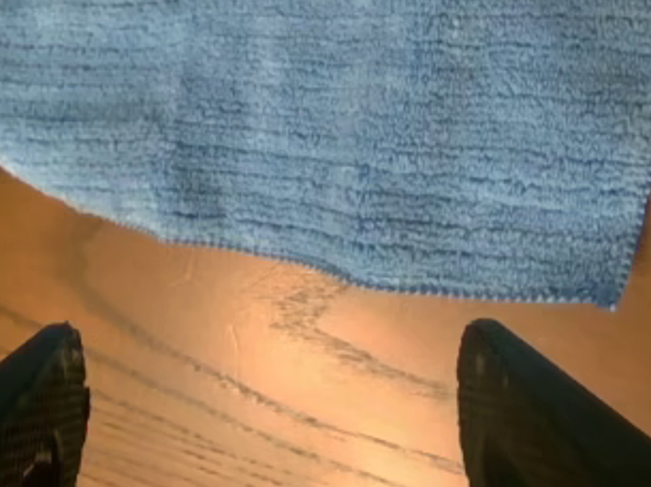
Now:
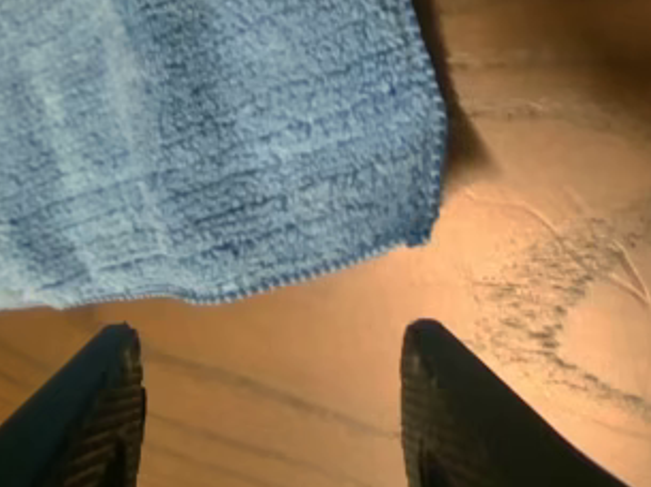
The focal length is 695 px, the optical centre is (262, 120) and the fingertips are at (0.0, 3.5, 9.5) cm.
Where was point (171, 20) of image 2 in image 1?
[451, 60]
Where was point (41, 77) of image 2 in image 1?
[271, 42]
